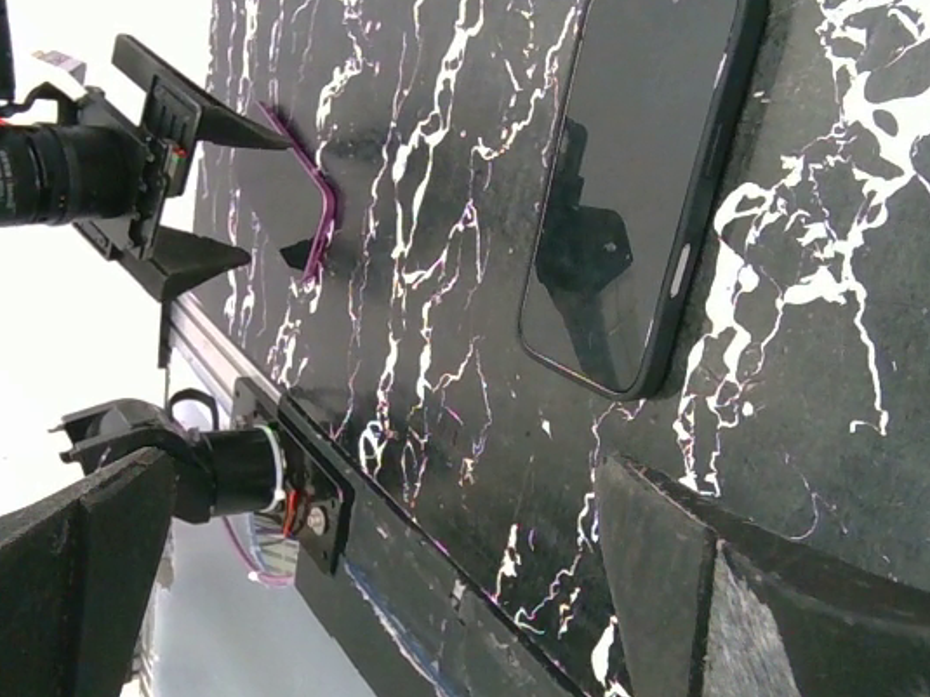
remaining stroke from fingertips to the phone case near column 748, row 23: 15.4 cm.
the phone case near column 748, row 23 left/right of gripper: Right.
